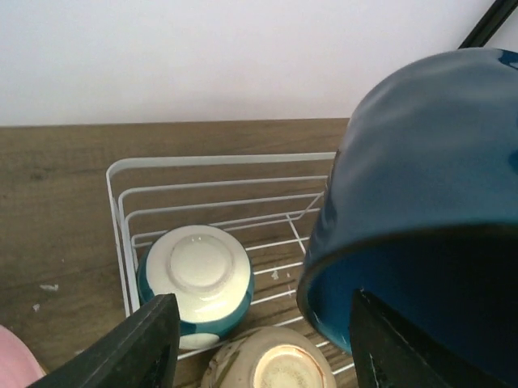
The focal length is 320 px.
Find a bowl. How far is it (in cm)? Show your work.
Location: (198, 263)
Edge pixels: (161, 237), (235, 325)
Size in pixels = sqrt((235 - 161)^2 + (325 - 237)^2) = 115 px
Real size ≈ 10.2 cm
Depth = focal length * real size / size in pixels = 320 * 10.2 / 115 = 28.4 cm
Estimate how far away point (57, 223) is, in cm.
33.9
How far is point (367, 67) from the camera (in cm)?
59.5
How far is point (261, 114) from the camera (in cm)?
57.3
